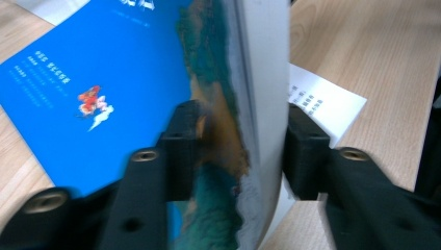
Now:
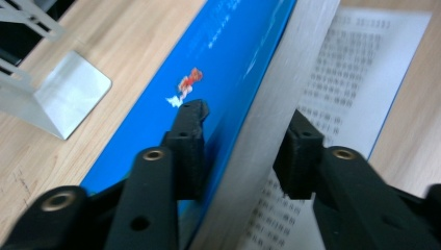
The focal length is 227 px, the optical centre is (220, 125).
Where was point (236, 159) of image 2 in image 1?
moved
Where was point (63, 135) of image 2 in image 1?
out of view
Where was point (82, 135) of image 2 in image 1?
out of view
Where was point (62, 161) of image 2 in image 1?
out of view
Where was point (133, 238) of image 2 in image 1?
on the gripper
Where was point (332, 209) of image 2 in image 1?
on the gripper
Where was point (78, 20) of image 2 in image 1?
out of view
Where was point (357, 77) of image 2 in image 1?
hidden
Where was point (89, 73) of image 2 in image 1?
out of view
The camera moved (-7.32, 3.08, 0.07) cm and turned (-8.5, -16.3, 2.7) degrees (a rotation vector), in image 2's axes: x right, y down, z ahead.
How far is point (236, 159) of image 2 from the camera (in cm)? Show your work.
Match in image 1: it moved, so can't triangulate
Estimated depth ≈ 8.3 cm
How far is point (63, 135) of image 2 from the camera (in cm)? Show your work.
Match in image 1: out of view, so can't triangulate
Estimated depth ≈ 25.4 cm
